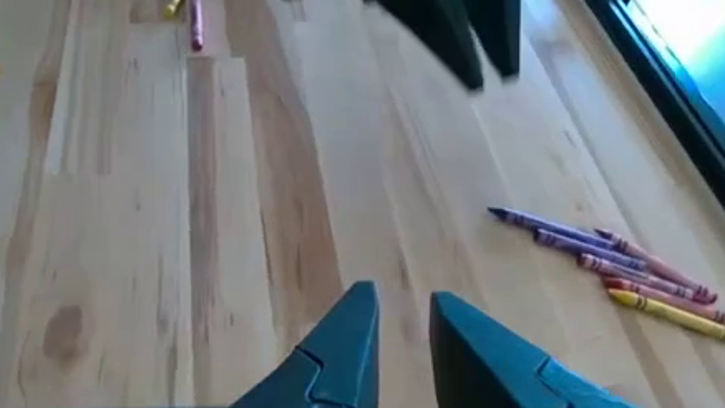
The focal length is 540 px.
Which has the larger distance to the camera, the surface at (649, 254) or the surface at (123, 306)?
The surface at (649, 254)

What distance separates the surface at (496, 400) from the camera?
6.9cm

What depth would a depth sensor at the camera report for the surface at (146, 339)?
28.8cm

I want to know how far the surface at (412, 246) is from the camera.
35.4cm

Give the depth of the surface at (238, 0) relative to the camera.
47.2cm

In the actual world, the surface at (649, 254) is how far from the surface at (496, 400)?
36.0cm

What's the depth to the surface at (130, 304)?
29.7cm

